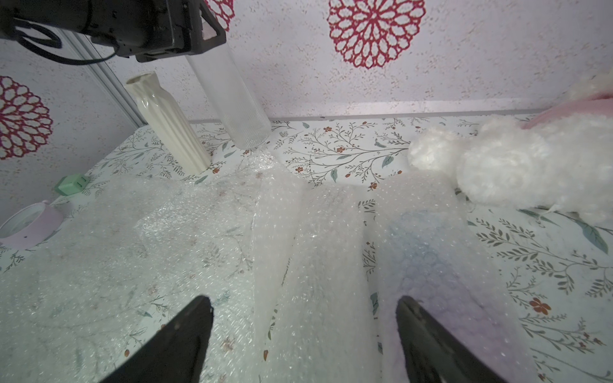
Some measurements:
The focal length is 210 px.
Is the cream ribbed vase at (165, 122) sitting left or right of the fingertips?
left
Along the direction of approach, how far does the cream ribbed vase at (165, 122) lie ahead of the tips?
~12.6 in
